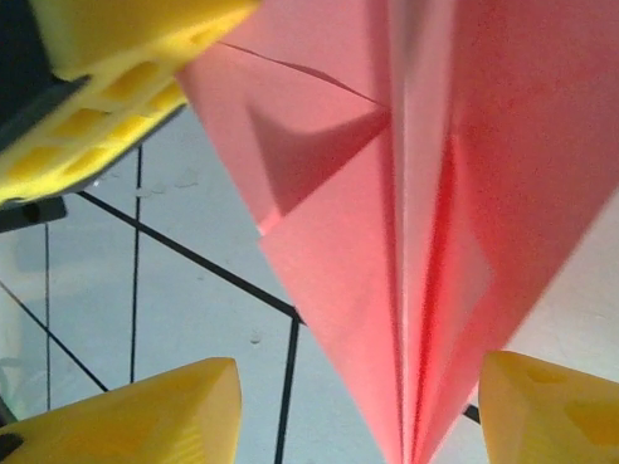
Question: How far in front of the tool tip does the salmon-pink paper plane at pixel (459,63) sit along the approach axis, ignoring sideways offset?
Answer: approx. 3.0 centimeters

Question: Exercise: find the lateral displacement from the fingertips to the salmon-pink paper plane at pixel (459,63).
Answer: 2.0 centimeters right

